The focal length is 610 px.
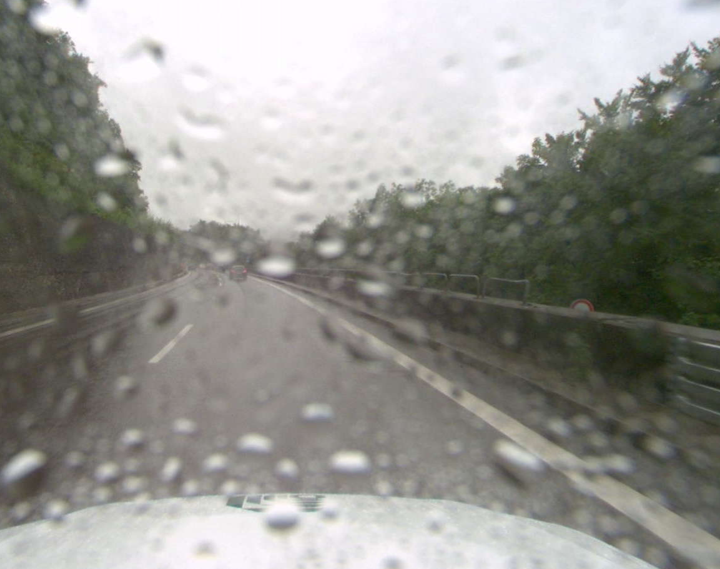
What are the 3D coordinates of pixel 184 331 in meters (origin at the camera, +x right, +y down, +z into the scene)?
(-4.12, 1.07, 13.56)

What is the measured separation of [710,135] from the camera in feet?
89.1

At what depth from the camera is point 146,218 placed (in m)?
51.3

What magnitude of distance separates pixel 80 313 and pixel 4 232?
11.1ft

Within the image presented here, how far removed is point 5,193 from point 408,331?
14.3 meters

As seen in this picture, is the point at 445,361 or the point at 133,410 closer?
the point at 133,410

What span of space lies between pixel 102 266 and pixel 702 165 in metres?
26.6

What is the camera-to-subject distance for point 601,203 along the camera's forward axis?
87.9 feet

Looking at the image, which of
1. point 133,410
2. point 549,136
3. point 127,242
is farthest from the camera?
point 127,242

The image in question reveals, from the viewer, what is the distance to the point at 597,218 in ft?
84.5

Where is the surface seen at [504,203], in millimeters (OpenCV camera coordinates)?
(7957, -4687, 36546)

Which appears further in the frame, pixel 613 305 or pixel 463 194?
pixel 463 194

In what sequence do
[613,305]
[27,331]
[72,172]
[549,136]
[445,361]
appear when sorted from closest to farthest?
[445,361] → [27,331] → [613,305] → [549,136] → [72,172]

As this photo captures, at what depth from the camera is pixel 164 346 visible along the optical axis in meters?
10.8

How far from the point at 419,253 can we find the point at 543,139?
482 inches

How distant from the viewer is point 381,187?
2432 inches

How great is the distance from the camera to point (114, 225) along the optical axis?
35406mm

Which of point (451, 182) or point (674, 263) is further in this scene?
point (451, 182)

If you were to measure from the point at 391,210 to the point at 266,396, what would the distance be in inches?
2091

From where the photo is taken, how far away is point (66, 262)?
23143mm

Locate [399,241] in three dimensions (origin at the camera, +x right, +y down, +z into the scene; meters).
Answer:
(3.23, -4.12, 59.12)

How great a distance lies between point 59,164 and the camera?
46.3 m

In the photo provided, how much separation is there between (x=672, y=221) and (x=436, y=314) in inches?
570
